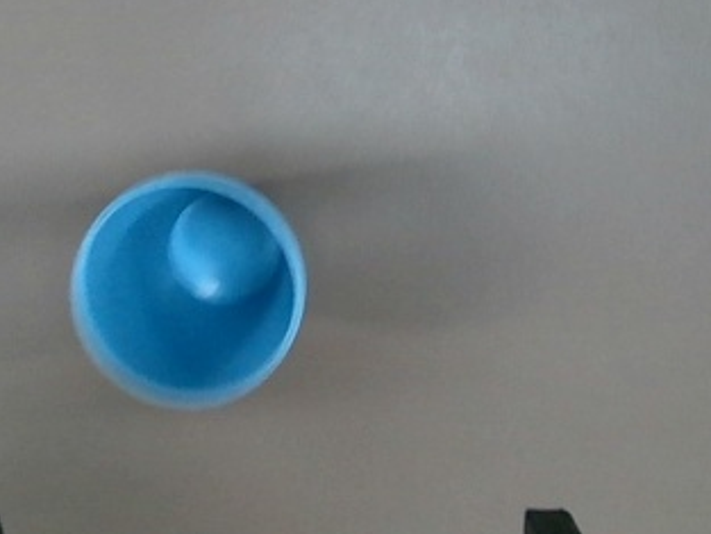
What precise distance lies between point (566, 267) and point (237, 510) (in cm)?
20.0

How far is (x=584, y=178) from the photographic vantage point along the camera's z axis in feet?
1.359

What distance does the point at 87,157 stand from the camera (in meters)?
0.410

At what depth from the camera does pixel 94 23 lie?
398 millimetres

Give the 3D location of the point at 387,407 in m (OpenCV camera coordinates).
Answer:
(0.015, 0.068, 0.434)

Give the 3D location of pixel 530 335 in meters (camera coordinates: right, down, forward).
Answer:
(0.083, 0.032, 0.428)

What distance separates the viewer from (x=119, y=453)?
0.437 metres

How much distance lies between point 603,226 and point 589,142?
1.59 inches

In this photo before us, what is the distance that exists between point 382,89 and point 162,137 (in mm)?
106

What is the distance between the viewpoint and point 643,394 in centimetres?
43.4

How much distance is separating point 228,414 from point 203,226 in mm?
94

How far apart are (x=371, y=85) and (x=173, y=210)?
0.353 ft

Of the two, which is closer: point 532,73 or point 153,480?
point 532,73

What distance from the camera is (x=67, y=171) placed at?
16.18 inches

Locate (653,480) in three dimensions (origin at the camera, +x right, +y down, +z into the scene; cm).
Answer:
(14.5, 10.4, 44.2)

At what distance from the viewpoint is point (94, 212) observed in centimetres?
41.5

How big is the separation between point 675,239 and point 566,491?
0.134 meters

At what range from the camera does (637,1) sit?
1.311 ft

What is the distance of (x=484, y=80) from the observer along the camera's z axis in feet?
1.330

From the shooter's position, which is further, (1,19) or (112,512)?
(112,512)
